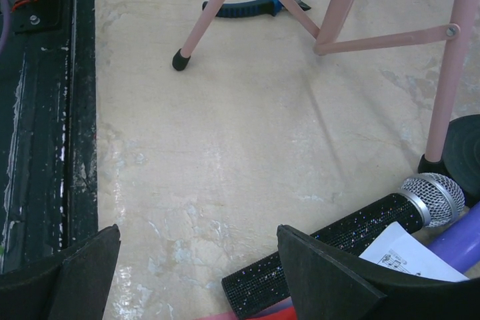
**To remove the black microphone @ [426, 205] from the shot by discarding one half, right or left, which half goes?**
Right

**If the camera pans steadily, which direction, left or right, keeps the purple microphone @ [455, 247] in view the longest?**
Right

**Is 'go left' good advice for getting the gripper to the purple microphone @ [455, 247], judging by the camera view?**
No

